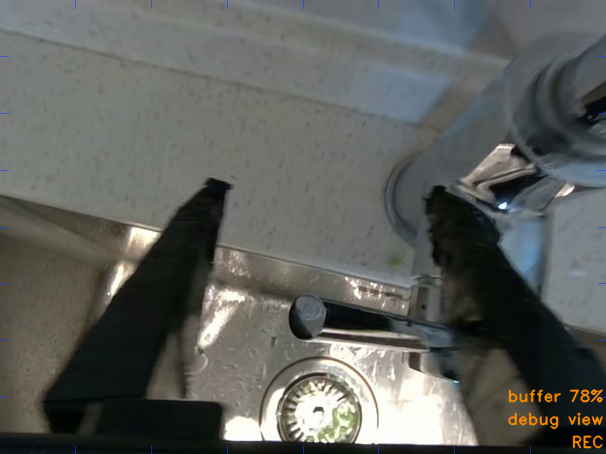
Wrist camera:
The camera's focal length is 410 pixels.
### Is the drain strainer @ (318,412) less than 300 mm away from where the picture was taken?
no

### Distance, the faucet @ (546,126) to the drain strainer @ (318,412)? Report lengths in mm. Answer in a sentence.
It's about 362 mm.

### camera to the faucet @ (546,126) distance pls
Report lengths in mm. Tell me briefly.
Looks like 123 mm.

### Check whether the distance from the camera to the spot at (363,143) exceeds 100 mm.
yes

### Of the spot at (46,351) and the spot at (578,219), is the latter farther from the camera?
no

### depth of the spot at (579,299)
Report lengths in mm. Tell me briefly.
231 mm or so.

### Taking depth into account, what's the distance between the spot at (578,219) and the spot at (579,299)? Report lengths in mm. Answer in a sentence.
That's roughly 44 mm.

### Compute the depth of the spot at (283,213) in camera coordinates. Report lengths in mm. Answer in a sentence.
I'd estimate 224 mm.

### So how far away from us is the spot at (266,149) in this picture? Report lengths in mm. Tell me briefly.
Approximately 229 mm.

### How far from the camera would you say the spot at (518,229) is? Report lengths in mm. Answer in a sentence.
I'd estimate 148 mm.

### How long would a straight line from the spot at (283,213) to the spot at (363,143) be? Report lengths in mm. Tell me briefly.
About 60 mm apart.

